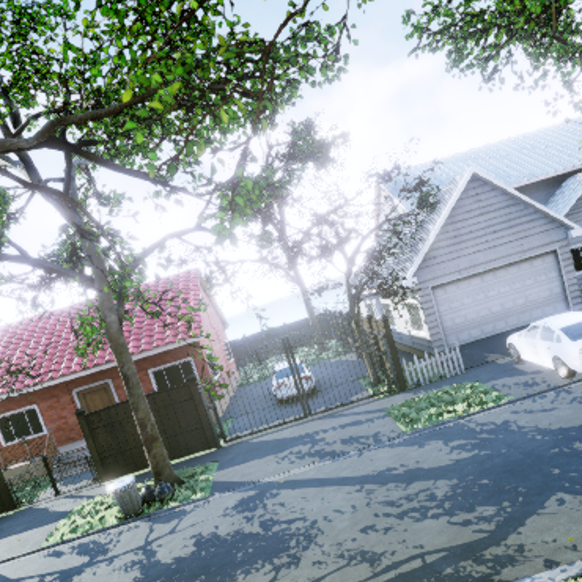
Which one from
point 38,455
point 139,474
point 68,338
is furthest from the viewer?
point 68,338

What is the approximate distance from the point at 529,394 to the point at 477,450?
11.7 feet

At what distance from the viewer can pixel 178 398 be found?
16.6 metres

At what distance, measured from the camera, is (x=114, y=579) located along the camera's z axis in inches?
365

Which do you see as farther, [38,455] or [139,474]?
[38,455]

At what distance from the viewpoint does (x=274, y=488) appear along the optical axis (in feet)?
38.1

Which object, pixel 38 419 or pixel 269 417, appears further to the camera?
pixel 38 419

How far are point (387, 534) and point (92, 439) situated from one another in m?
11.9

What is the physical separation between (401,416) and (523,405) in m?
3.38

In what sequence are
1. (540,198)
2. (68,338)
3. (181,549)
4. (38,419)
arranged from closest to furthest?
(181,549), (38,419), (68,338), (540,198)

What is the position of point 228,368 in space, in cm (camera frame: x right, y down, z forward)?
(-349, 459, 2846)

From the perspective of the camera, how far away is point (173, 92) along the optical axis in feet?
17.6

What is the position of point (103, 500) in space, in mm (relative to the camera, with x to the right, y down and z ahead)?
(-5479, 6195, 14271)

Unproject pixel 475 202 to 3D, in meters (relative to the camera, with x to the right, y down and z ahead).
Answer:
(6.86, -3.14, 18.89)

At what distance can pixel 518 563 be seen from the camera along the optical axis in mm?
6069

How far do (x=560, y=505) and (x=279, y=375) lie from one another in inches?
599

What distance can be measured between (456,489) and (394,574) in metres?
2.56

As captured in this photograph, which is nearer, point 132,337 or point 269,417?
point 269,417

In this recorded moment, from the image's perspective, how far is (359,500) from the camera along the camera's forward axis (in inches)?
372

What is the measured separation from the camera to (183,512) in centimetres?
1194

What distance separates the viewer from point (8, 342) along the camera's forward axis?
25.2 metres

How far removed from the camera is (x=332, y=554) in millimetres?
7726

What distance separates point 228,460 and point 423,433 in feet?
19.9
